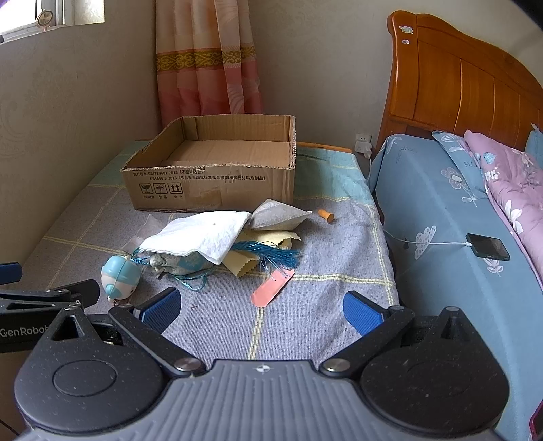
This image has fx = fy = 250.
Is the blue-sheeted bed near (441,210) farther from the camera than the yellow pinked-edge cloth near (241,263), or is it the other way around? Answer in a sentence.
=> The more distant is the blue-sheeted bed.
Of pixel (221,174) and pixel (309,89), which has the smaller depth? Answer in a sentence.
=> The closer one is pixel (221,174).
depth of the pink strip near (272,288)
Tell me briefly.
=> 27.7 cm, roughly.
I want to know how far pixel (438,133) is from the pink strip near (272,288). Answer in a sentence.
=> I'd say 113.1 cm.
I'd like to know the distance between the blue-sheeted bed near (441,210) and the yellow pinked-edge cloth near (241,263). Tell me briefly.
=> Approximately 62.9 cm.
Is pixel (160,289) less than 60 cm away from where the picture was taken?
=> yes
